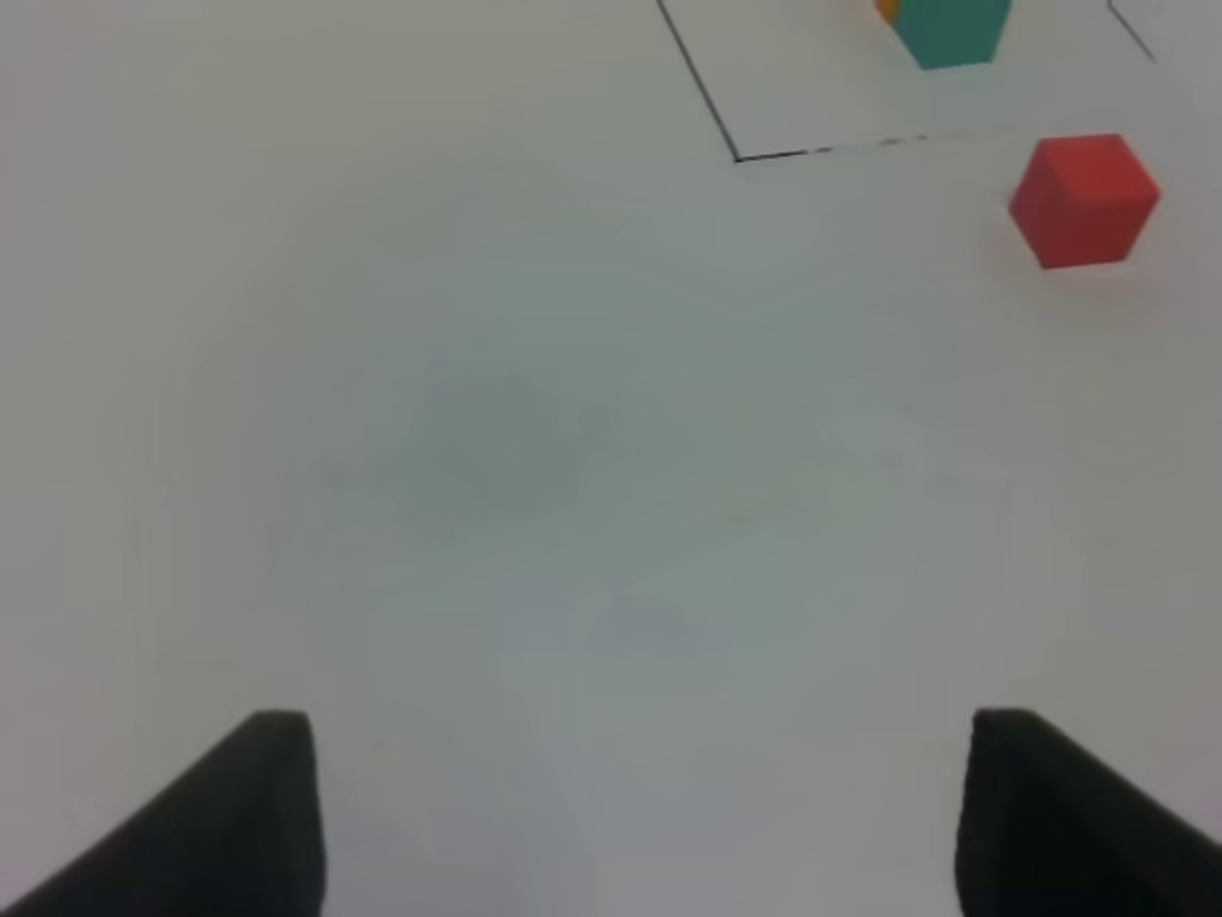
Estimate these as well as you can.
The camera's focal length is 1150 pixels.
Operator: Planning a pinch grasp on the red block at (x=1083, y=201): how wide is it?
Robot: approximately 2.4in
